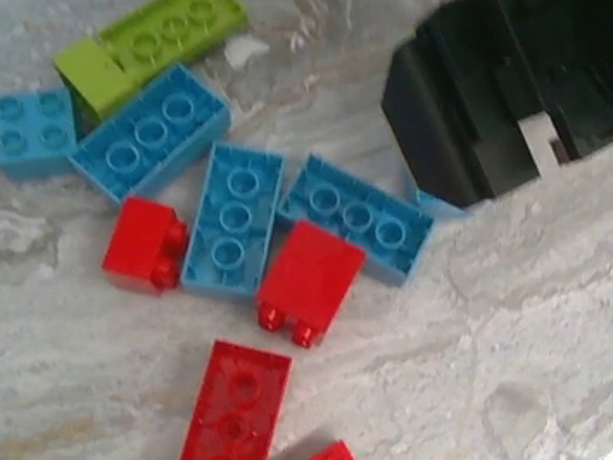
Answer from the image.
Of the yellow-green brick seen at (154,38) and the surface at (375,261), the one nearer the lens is the surface at (375,261).
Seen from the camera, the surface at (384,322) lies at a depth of thirty centimetres.
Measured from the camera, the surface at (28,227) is thirty-one centimetres away.
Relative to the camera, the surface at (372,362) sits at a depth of thirty centimetres.
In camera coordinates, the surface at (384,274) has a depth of twenty-nine centimetres.
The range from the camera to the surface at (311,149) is thirty-three centimetres.
